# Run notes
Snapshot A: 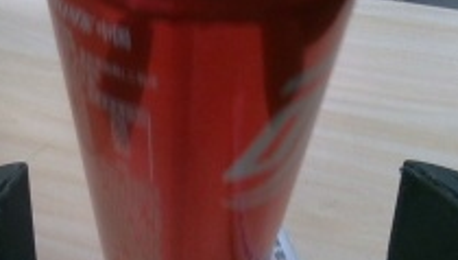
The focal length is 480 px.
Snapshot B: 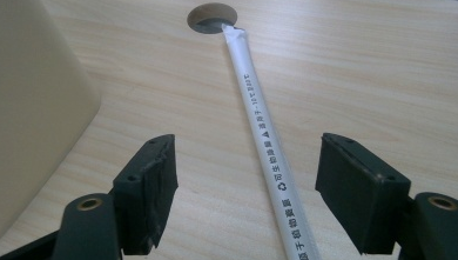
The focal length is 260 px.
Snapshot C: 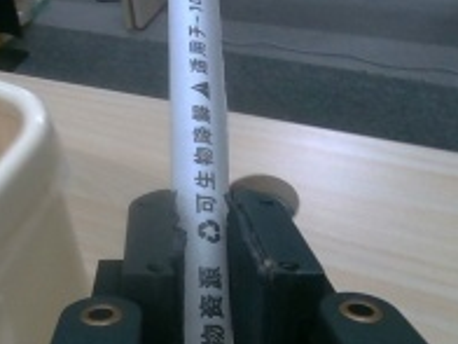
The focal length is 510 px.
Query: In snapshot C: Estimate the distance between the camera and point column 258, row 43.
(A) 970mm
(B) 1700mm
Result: (B)
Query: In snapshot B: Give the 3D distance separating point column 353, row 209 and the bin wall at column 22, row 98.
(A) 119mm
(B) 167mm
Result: (B)
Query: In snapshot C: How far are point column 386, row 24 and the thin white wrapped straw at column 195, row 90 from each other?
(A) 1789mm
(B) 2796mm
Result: (A)
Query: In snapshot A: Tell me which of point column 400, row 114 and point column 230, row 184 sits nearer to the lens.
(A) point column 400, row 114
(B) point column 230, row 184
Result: (B)
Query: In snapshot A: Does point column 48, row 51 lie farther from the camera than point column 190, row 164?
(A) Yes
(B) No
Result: (A)
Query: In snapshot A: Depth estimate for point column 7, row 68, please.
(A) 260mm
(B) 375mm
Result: (A)
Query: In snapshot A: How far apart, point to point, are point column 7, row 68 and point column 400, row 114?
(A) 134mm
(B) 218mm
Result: (B)
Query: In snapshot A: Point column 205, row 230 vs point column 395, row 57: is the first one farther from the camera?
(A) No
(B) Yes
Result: (A)
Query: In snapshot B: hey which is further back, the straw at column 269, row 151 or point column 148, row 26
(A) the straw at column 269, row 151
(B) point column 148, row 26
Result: (B)
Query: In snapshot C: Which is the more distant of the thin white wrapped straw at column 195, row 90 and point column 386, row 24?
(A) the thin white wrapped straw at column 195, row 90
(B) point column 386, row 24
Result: (B)
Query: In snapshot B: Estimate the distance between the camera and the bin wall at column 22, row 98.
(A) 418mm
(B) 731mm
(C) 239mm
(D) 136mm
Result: (D)
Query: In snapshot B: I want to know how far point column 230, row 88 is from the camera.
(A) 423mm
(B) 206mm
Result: (B)
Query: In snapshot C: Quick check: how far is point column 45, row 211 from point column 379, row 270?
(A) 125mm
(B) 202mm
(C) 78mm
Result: (B)
